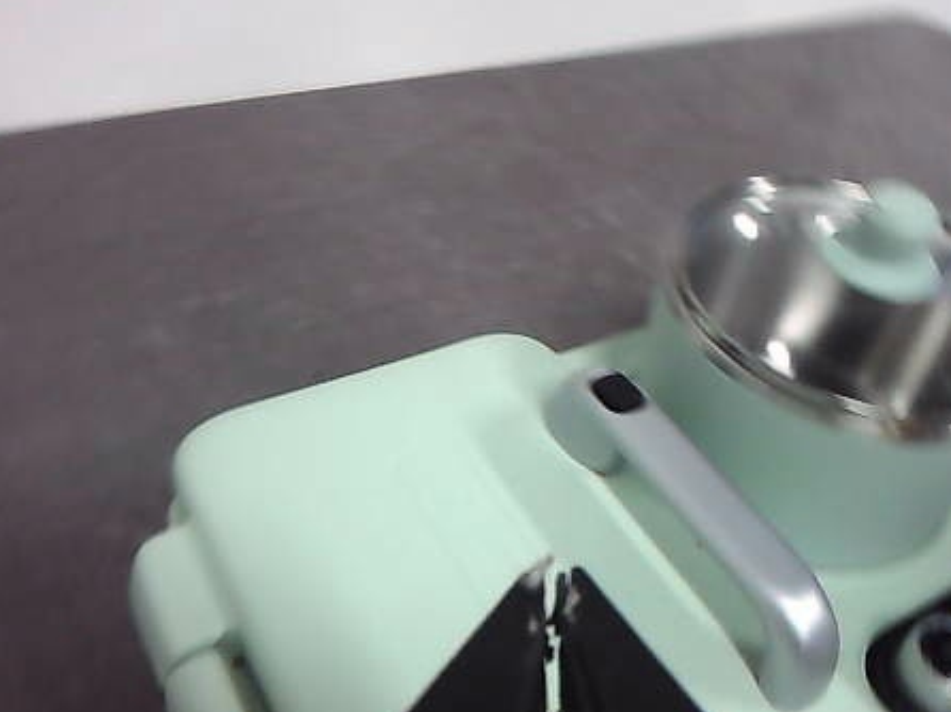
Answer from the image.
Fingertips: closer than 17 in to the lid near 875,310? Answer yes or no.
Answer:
yes
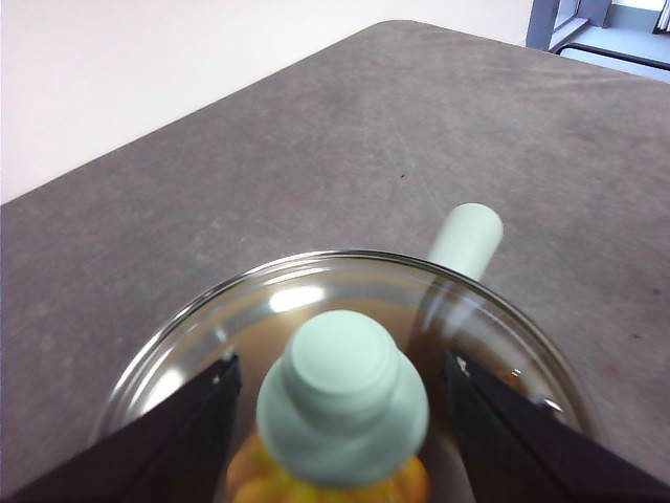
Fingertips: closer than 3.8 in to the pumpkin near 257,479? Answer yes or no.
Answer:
yes
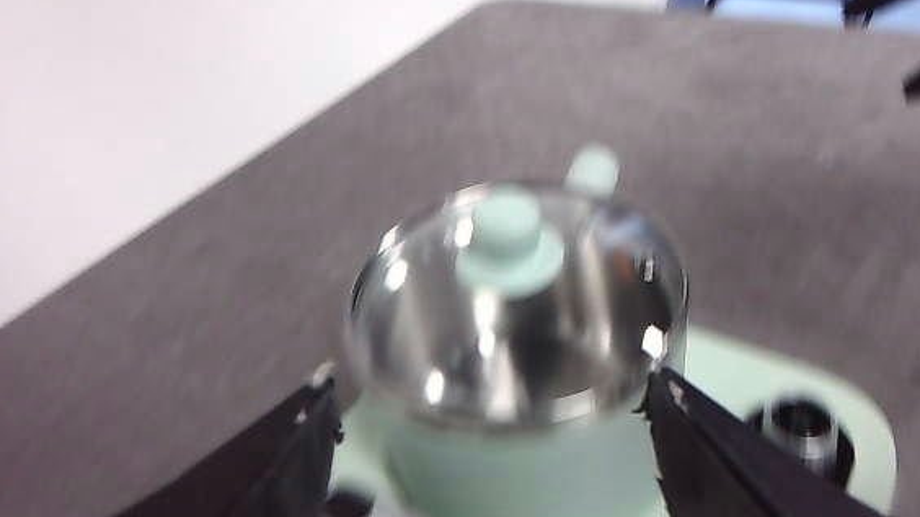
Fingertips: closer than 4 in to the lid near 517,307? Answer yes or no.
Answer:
no
